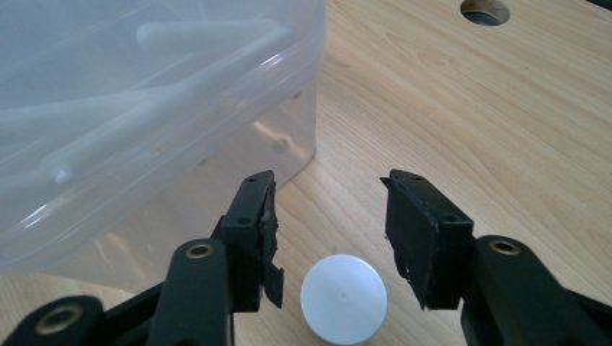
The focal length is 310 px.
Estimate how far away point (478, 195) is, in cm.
22.4
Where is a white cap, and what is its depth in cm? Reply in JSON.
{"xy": [344, 296], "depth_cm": 14.4}
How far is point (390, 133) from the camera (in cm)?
25.4
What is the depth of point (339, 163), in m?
0.242
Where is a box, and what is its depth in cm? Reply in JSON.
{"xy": [143, 123], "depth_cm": 11.5}
